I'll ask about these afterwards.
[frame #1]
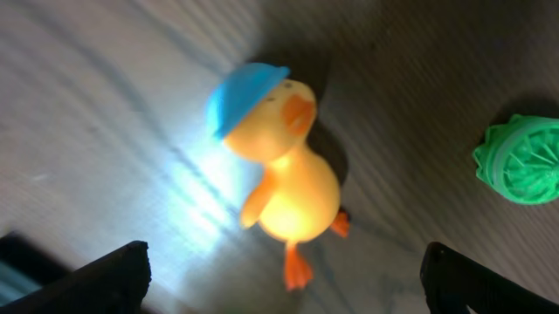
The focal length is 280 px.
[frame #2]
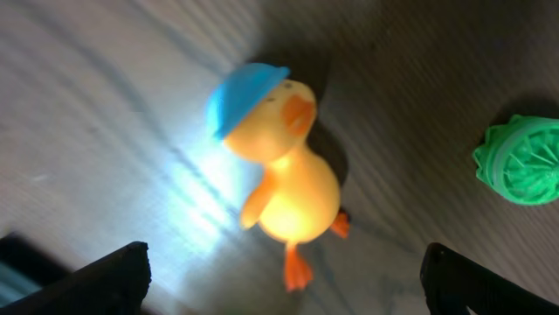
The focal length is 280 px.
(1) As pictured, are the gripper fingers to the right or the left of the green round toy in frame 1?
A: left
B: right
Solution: A
